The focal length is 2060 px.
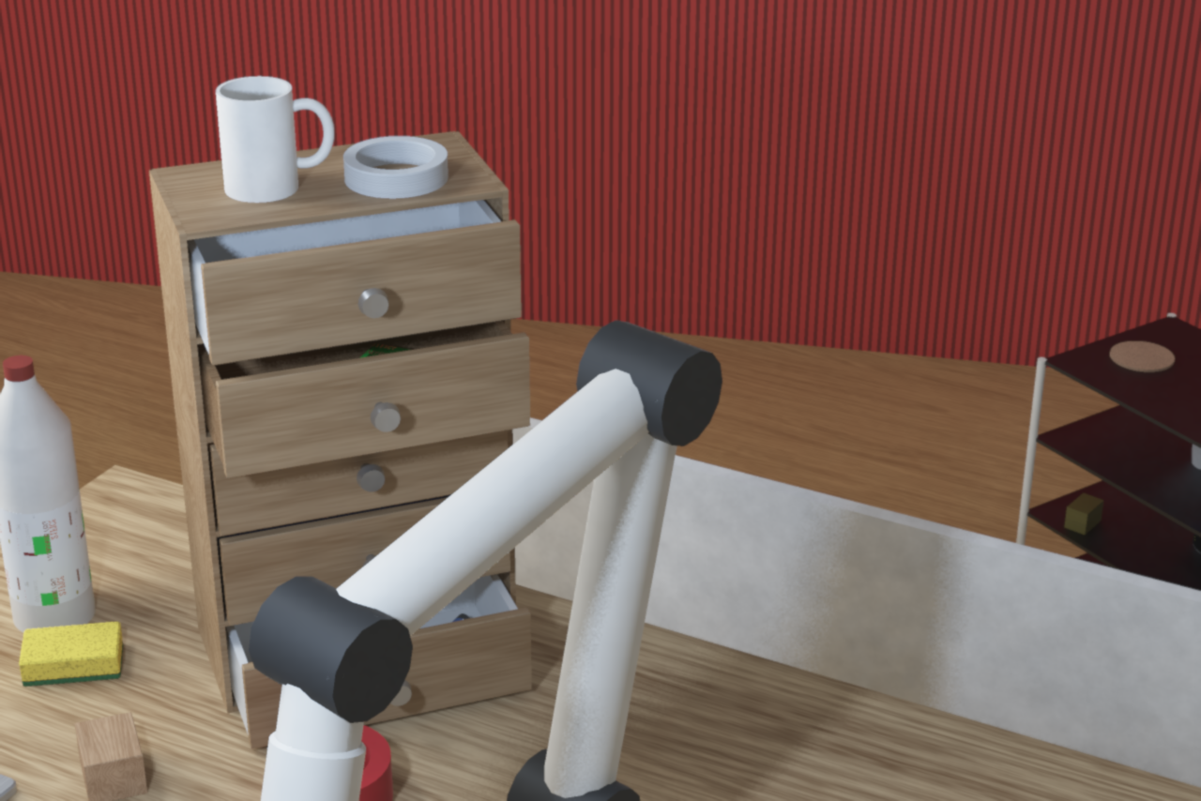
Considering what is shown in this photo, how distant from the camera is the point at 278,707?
2033mm

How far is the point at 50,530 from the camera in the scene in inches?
85.42

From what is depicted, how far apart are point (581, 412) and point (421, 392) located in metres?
0.319

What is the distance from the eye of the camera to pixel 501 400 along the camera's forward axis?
1953mm

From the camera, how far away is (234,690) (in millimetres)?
2119

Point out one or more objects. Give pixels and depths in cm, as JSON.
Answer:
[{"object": "block", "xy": [111, 758], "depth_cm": 196.8}, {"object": "mug", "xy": [264, 138], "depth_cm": 189.6}]

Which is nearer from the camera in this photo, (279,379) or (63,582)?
(279,379)

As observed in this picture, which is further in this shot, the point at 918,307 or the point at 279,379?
the point at 918,307

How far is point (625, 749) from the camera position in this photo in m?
2.058

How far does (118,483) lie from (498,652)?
65.7 centimetres

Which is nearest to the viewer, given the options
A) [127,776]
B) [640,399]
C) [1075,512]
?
[640,399]

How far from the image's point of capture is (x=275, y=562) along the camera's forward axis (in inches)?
80.07

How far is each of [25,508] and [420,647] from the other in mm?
450

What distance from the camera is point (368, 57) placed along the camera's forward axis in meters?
4.513

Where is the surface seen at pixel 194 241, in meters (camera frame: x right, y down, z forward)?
(-0.375, -0.147, 1.909)

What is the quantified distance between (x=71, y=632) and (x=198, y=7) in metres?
2.624

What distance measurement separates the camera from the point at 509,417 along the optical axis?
196.5cm

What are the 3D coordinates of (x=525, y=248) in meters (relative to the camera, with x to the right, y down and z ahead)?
(-0.168, -0.344, 4.653)
